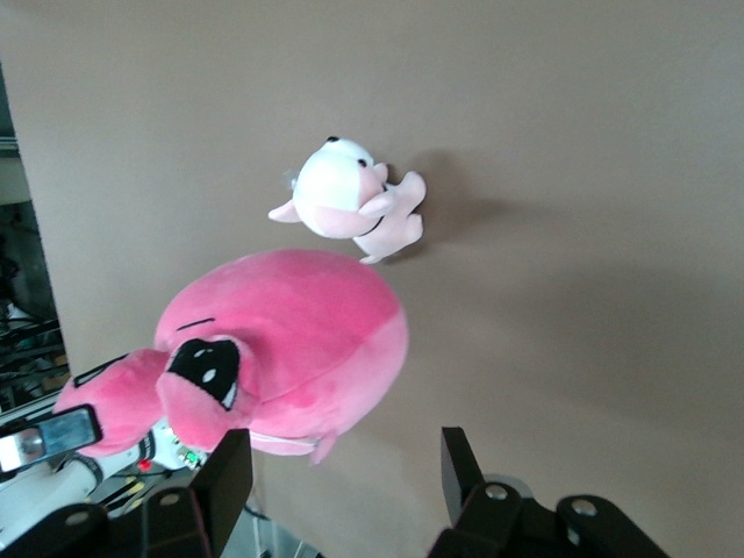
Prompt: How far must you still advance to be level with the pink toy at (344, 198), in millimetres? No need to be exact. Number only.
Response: 343

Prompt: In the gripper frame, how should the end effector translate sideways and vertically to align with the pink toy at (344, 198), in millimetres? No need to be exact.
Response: left 19, then up 111

